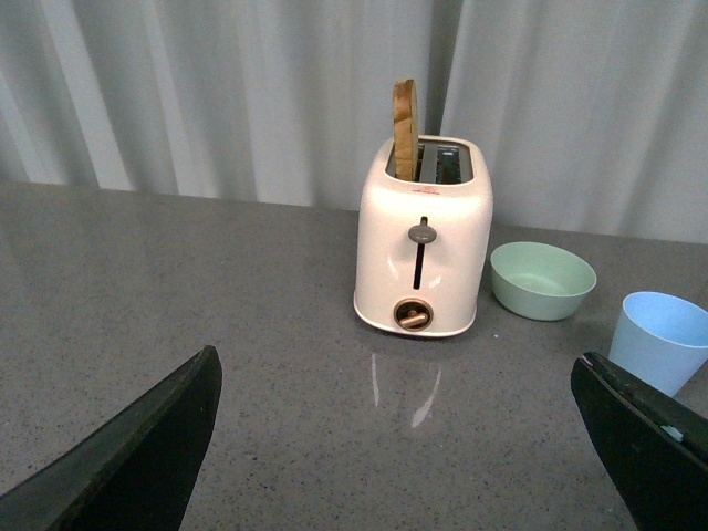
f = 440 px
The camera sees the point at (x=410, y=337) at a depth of 19 in.
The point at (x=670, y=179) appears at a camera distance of 25 in.
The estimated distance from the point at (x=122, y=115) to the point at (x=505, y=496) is 31 in.
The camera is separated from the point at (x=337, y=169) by 29 in.
